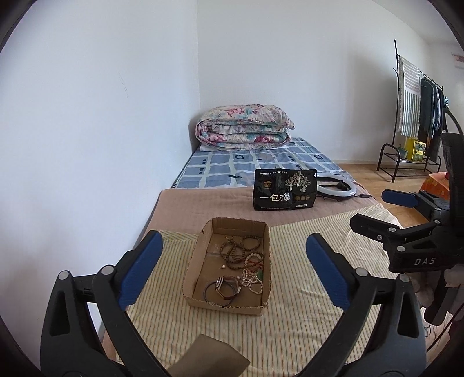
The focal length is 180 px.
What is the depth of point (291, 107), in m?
1.633
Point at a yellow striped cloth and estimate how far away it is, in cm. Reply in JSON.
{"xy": [290, 319], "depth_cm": 28.0}
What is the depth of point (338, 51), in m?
1.289
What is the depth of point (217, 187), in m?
0.826
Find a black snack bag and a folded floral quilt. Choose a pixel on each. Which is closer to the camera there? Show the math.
Black snack bag: at (282, 190), depth ~ 61.6 cm
Folded floral quilt: at (243, 127), depth ~ 127.6 cm
Depths: 61.6 < 127.6
Closer to the camera: black snack bag
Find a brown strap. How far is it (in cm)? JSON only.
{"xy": [228, 286], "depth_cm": 36.2}
